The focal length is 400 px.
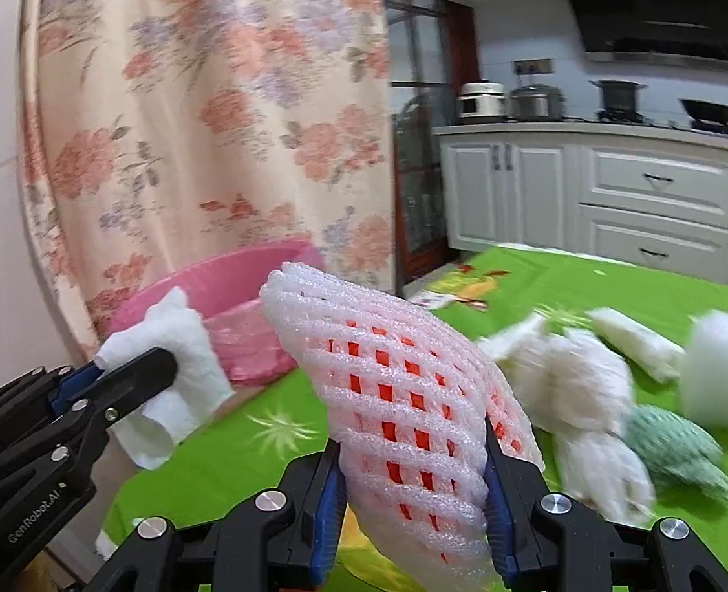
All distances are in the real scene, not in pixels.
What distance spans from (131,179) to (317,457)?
0.561 m

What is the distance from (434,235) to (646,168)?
52.89 inches

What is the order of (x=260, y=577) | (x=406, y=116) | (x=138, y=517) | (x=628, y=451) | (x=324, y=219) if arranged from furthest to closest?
(x=406, y=116)
(x=324, y=219)
(x=138, y=517)
(x=628, y=451)
(x=260, y=577)

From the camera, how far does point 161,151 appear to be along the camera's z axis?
1.717 ft

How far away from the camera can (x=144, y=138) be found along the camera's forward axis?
1.639ft

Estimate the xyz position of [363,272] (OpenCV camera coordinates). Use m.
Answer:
(-0.002, -0.049, 0.814)

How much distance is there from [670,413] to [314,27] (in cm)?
77.3

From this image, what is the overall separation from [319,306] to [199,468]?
0.229 m

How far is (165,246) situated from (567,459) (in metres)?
0.586

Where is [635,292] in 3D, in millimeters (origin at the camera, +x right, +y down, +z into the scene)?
(306, -10, 377)

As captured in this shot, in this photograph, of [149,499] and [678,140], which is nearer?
[149,499]

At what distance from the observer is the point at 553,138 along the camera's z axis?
153.7 cm

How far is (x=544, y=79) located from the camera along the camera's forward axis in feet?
6.251

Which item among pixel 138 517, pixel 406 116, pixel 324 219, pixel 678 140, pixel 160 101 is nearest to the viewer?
pixel 138 517

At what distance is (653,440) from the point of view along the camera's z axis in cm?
16.5

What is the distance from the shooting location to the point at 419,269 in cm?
227.0

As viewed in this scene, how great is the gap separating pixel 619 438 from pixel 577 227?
5.590 feet

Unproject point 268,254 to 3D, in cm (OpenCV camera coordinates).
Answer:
(-12.5, -5.5, 51.1)

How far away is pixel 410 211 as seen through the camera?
7.523ft

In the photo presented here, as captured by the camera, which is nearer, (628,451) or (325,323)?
(325,323)

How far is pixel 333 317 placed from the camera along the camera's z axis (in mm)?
111

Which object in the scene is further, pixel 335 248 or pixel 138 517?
pixel 335 248

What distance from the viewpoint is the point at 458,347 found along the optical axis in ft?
0.379
